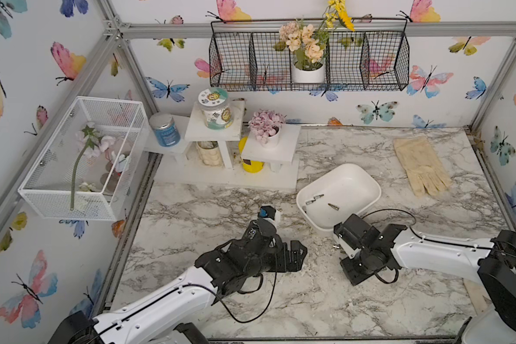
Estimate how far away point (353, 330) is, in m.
0.803
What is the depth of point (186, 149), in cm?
96.4
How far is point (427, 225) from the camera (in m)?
0.984
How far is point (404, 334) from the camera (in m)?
0.795
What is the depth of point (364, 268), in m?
0.752
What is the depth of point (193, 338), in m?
0.656
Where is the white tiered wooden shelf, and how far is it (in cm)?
(231, 157), 107.0 cm
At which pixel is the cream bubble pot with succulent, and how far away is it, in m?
(209, 150), 1.047 m
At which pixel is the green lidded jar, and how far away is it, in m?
(217, 113), 0.866 m
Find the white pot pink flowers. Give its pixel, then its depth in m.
(266, 125), 0.886 m
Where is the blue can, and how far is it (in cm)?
(166, 134), 92.2 cm
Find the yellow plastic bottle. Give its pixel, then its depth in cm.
(251, 166), 105.5 cm
